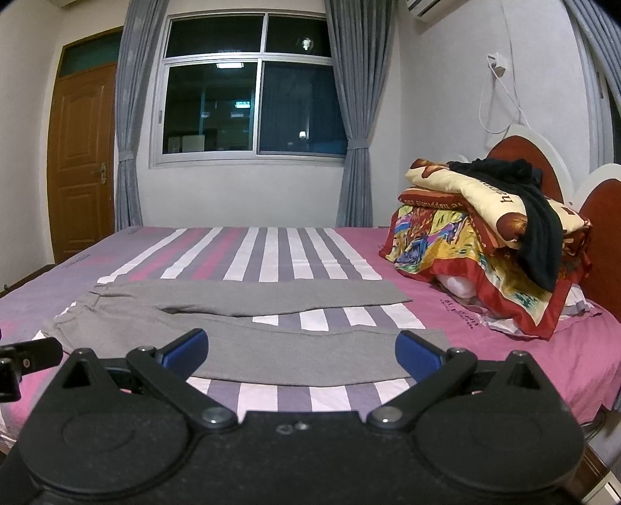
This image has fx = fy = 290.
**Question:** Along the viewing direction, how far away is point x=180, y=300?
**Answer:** 0.62m

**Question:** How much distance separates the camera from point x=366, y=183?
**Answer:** 2.08m

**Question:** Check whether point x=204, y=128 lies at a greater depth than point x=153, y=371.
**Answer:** yes

